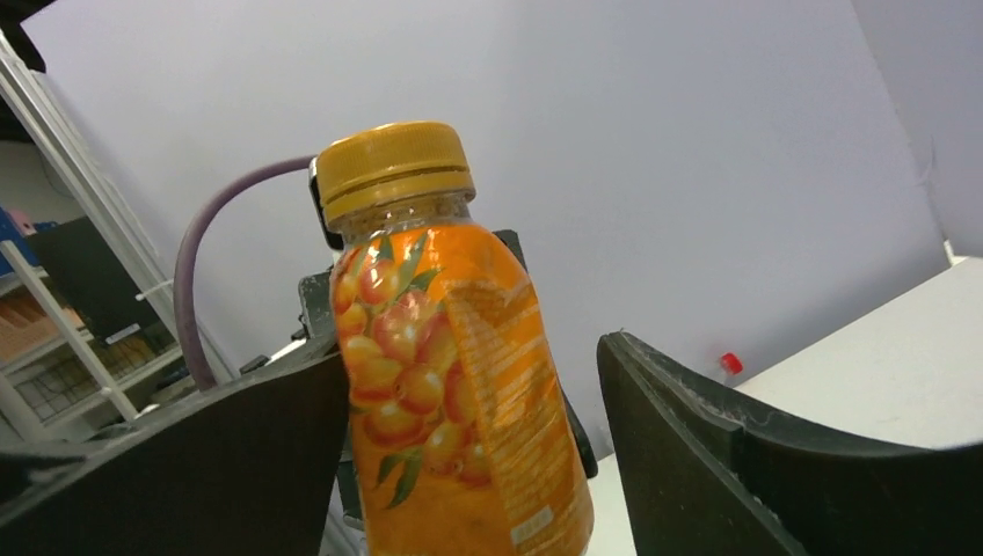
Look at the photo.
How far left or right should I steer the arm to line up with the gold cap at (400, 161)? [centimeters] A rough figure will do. 2 centimeters left
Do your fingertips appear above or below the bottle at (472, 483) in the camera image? above
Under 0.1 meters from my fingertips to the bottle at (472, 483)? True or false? true
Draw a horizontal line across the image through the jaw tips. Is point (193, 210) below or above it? above
